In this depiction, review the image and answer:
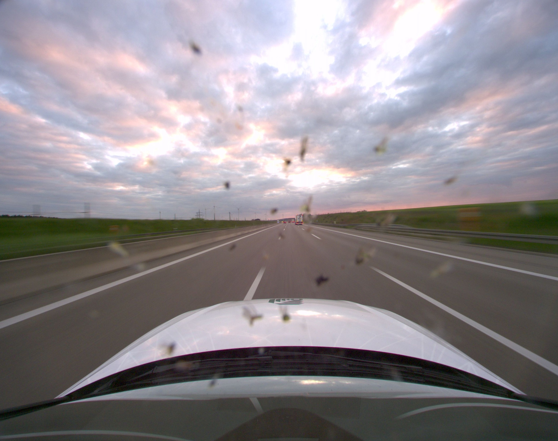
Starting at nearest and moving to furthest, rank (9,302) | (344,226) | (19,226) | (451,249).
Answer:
(9,302) < (451,249) < (19,226) < (344,226)

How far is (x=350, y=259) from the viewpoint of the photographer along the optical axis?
311 inches

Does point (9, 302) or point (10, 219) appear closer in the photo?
point (9, 302)

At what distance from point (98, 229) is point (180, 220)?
96.6ft

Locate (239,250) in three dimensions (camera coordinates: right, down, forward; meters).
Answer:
(-2.32, 1.65, 11.23)

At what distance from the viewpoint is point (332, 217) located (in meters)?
78.7

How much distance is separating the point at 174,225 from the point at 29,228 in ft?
95.1

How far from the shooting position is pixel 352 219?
1916 inches

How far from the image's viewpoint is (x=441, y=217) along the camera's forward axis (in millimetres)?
19789

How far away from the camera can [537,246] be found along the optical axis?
8.89m

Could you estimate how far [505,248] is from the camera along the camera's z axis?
31.8ft

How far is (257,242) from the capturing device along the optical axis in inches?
611

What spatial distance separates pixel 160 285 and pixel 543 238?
13.8 metres

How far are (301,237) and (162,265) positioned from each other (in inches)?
507

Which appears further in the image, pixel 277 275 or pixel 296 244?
pixel 296 244

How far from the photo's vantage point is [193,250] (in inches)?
454

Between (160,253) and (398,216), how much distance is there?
2746cm

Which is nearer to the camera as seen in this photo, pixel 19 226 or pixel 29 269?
pixel 29 269

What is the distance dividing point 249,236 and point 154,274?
15682mm

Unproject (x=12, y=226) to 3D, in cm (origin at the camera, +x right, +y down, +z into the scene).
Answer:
(-2922, 74, 2254)

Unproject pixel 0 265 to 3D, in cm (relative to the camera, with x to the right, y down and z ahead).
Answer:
(-568, 92, 420)

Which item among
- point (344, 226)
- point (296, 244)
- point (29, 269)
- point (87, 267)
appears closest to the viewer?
point (29, 269)

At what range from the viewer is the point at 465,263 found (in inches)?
271
